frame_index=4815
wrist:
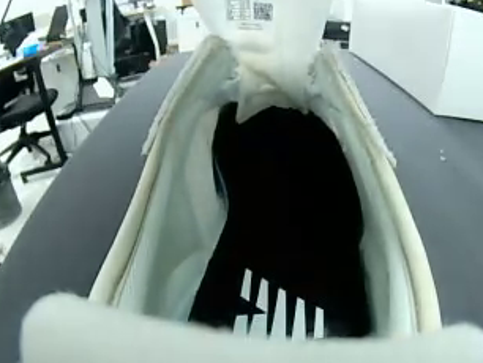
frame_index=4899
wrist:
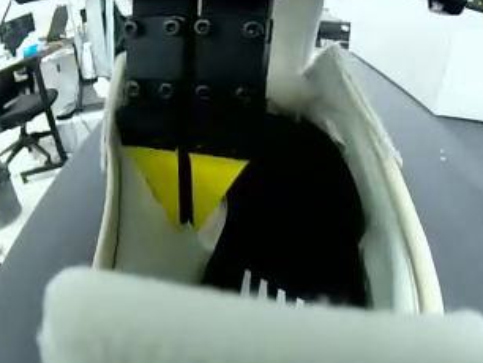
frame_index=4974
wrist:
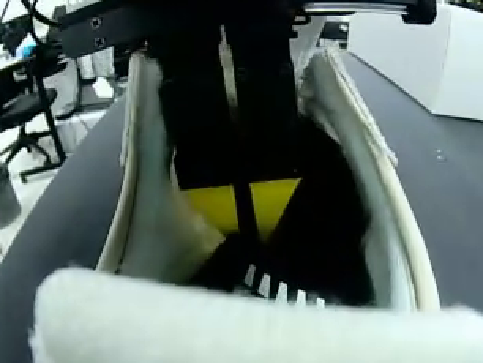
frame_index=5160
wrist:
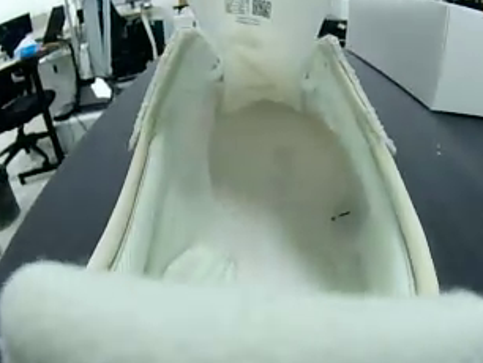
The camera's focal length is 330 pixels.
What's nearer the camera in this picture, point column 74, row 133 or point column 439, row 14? point column 439, row 14
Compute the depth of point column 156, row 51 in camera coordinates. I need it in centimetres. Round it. 393 cm
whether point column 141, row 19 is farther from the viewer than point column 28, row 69 yes
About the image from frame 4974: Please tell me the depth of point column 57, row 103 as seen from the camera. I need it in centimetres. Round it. 190 cm
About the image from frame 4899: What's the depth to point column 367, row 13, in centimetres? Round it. 54 cm
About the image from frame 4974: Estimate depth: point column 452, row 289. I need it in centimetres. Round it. 15 cm
